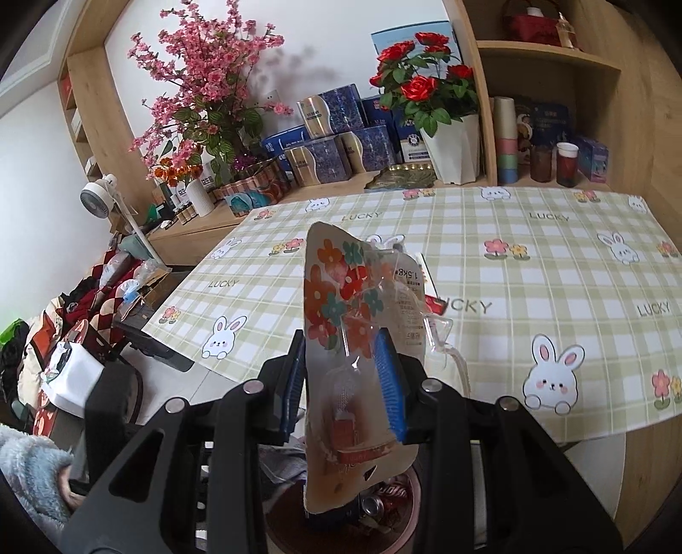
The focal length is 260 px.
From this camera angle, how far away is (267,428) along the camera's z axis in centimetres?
6.4

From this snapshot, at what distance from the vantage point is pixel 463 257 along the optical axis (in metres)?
0.383

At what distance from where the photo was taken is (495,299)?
0.305 metres

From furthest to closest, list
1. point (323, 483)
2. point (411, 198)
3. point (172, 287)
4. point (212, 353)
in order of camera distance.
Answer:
point (172, 287)
point (411, 198)
point (212, 353)
point (323, 483)

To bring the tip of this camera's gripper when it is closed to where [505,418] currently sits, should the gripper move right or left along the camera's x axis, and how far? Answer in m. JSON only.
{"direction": "right", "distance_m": 0.048}

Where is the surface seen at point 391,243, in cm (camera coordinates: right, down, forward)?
(9.1, -5.4, 46.9)

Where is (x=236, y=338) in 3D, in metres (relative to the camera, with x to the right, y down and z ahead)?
(-0.171, 0.106, 0.394)

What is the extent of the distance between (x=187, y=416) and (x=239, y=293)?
0.458 metres

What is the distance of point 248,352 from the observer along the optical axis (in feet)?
1.195

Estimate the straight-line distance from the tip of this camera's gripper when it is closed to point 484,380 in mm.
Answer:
197

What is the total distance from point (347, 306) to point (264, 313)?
0.323 m

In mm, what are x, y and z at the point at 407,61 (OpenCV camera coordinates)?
(146, -466, 425)

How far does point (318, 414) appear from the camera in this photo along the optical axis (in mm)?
102

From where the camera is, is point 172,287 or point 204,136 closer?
point 204,136

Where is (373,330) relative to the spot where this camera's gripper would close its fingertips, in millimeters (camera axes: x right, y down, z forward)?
(16, -6, 8)

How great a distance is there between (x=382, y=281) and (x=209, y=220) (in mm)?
1195

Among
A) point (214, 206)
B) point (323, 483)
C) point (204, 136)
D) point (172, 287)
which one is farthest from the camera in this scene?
point (214, 206)

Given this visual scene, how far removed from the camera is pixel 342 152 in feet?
2.814

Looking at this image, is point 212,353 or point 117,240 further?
point 117,240

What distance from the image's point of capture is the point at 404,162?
88.3cm

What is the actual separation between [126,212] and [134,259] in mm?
397

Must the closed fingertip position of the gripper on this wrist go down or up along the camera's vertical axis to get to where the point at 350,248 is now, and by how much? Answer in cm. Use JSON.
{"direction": "up", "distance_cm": 5.0}

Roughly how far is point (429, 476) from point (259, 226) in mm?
754

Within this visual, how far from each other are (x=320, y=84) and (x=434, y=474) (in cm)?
115.2

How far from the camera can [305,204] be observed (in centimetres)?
74.0

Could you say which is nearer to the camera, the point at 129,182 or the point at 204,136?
the point at 204,136

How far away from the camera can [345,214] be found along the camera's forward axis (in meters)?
0.618
